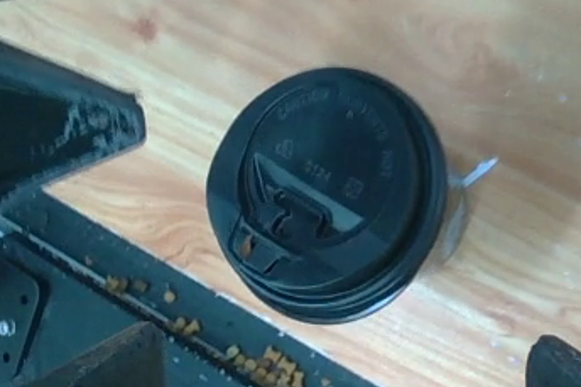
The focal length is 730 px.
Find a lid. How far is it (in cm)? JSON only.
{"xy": [328, 181], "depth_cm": 25.2}
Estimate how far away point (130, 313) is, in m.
0.425
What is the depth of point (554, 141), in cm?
32.5
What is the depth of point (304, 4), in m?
0.372
